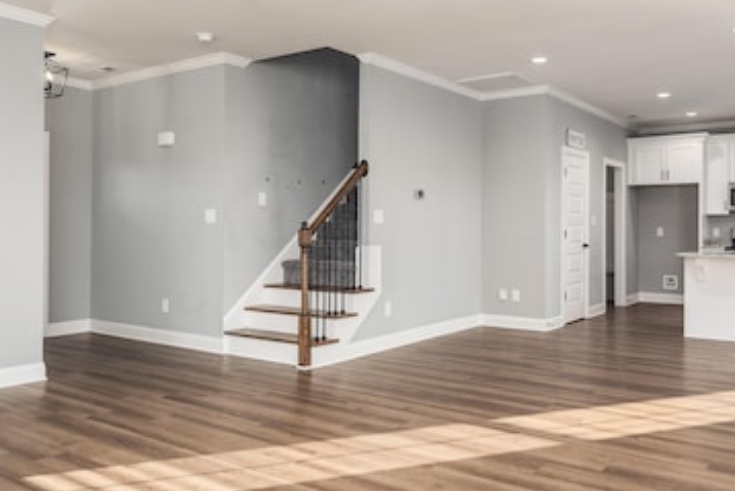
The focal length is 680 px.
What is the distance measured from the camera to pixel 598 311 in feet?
28.6

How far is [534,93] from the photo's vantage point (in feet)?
24.6

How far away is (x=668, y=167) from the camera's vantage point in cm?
932

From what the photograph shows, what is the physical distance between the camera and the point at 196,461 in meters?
3.41

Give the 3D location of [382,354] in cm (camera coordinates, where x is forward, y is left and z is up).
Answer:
(626, -16, -102)

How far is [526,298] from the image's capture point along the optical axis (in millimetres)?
7549

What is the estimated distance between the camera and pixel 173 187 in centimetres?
688

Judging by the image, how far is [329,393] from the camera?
478 centimetres

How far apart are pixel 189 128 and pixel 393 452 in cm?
439

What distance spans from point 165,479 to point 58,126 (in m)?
5.49

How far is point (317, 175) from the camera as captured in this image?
7.52 metres

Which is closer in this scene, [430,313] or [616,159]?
[430,313]

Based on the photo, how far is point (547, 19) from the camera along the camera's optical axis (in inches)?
201

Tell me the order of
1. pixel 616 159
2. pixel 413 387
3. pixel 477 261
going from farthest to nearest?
1. pixel 616 159
2. pixel 477 261
3. pixel 413 387

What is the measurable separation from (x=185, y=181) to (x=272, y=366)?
2.13 metres

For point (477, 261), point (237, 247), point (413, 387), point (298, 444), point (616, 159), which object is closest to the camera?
point (298, 444)

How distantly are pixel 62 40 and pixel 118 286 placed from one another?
8.45 ft

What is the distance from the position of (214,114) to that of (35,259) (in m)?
2.08

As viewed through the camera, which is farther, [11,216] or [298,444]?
[11,216]

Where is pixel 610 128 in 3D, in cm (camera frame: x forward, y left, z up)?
(918, -340, 162)

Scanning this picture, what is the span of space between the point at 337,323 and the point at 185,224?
1.88 m

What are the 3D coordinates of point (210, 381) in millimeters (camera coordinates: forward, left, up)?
(5238, 1173, -1036)

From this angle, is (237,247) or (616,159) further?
(616,159)
